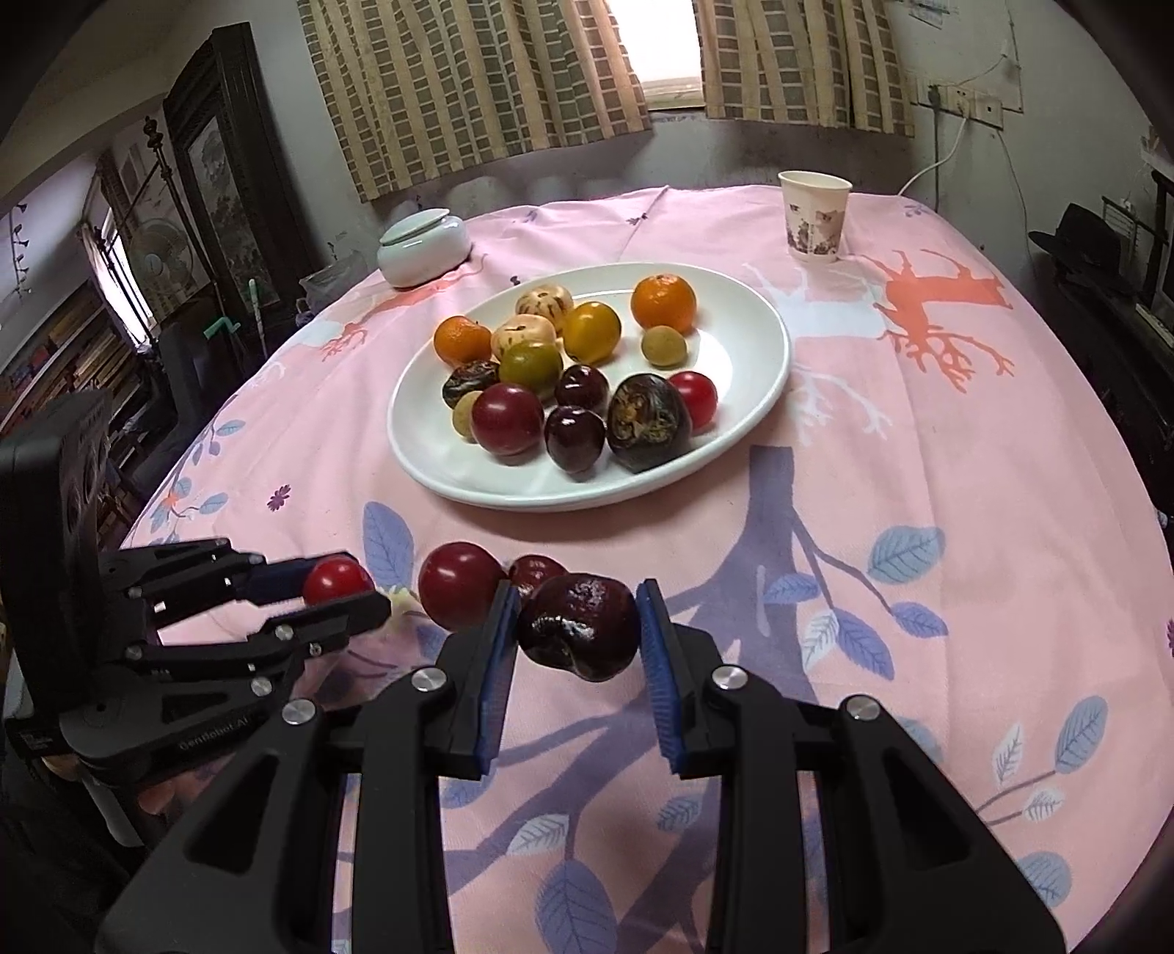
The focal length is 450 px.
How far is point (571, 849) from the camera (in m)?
0.12
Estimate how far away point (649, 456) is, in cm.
20.4
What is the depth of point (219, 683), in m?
0.09
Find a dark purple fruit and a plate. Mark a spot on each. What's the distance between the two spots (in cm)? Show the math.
Dark purple fruit: pixel (580, 626), depth ≈ 10.6 cm
Plate: pixel (764, 390), depth ≈ 21.2 cm
Difference across the image ≈ 12.3 cm
Depth difference = 21.2 - 10.6 = 10.6 cm
Distance = √(difference across the image² + depth difference²) = √(12.3² + 10.6²) = 16.2 cm
